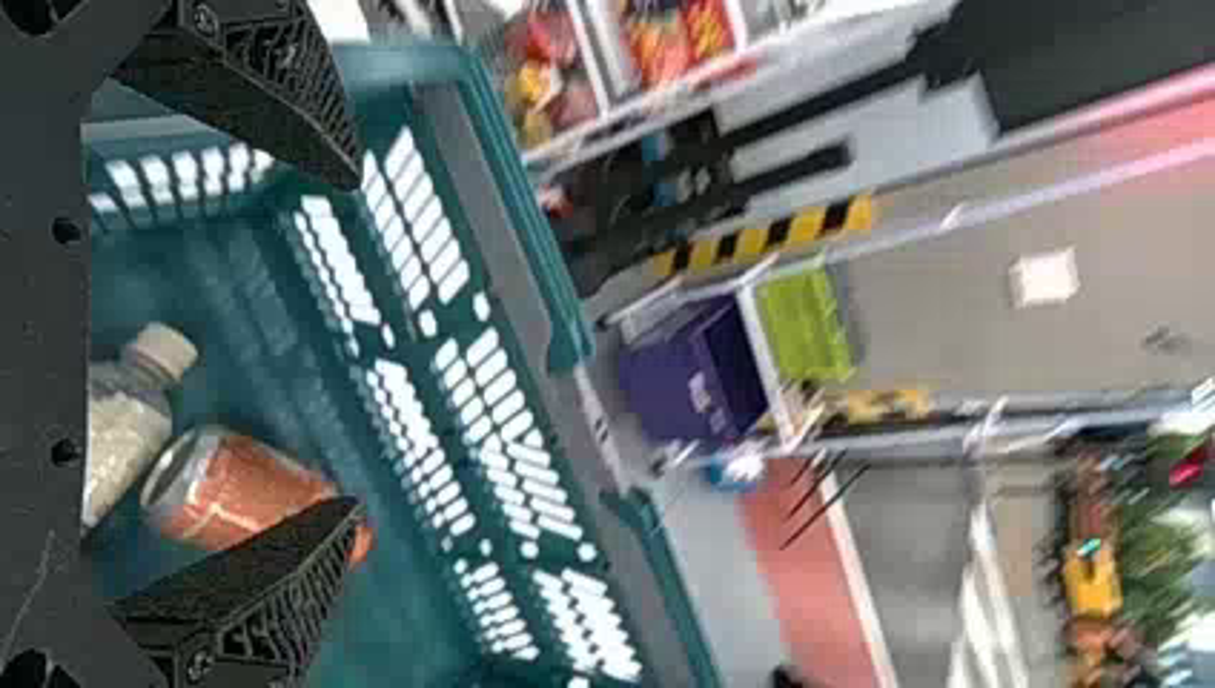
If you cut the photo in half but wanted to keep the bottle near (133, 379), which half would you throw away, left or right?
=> Right.
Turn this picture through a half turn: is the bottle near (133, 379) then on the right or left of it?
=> Right.
